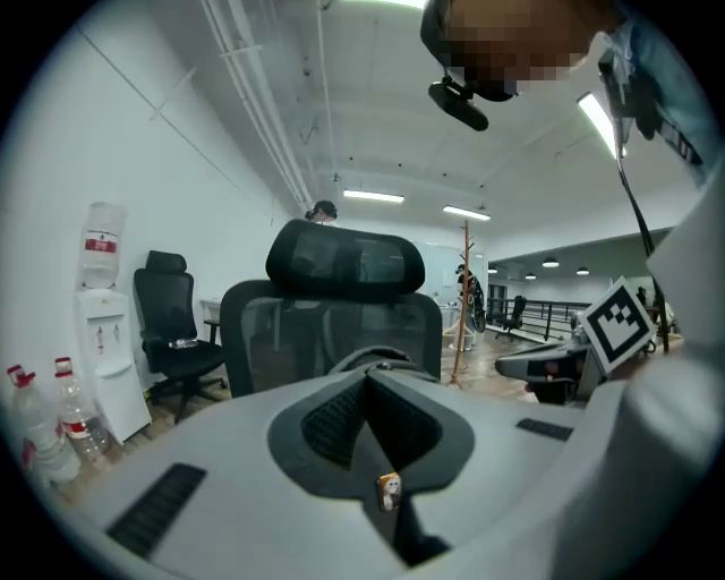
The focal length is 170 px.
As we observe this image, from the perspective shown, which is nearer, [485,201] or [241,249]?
[241,249]

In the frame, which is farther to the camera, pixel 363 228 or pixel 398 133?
pixel 363 228

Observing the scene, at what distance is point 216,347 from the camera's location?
3.333 ft

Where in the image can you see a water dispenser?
[107,339]

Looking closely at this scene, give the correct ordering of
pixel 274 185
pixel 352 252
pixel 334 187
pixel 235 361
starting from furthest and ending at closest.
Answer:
pixel 334 187, pixel 274 185, pixel 352 252, pixel 235 361

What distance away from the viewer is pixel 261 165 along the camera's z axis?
202.0cm

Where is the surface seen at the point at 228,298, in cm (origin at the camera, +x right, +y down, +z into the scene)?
(-24.2, 1.4, 26.5)

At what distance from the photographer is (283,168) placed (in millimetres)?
2036

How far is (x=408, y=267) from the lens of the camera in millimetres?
408

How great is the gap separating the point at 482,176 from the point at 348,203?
125.74 inches

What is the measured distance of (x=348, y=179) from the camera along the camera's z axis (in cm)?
340.0

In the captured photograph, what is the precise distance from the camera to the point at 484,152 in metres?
2.207

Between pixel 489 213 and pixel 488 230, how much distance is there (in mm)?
501

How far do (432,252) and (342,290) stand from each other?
430.9 centimetres

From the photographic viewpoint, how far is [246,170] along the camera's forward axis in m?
1.711

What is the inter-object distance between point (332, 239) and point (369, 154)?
3504 mm

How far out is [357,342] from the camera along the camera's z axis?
13.77 inches

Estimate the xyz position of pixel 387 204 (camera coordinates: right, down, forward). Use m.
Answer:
(0.670, -2.250, 4.157)
